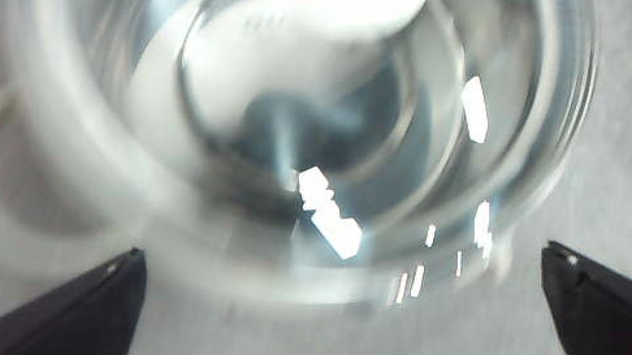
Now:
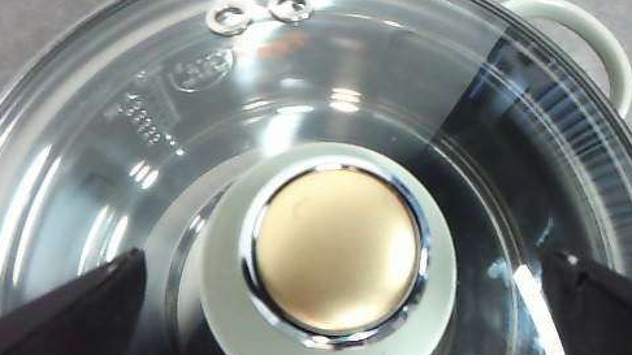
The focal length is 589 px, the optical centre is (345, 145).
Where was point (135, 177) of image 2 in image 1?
out of view
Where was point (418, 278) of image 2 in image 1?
out of view
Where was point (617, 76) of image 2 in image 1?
out of view
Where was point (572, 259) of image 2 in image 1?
on the gripper
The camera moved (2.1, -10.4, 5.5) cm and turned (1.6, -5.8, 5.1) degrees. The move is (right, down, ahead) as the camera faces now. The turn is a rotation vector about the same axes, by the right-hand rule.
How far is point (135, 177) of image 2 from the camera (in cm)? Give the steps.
Match in image 1: out of view, so can't triangulate
Depth by eye ≈ 23.4 cm
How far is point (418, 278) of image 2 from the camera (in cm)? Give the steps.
Match in image 1: out of view, so can't triangulate
Depth by eye ≈ 13.8 cm
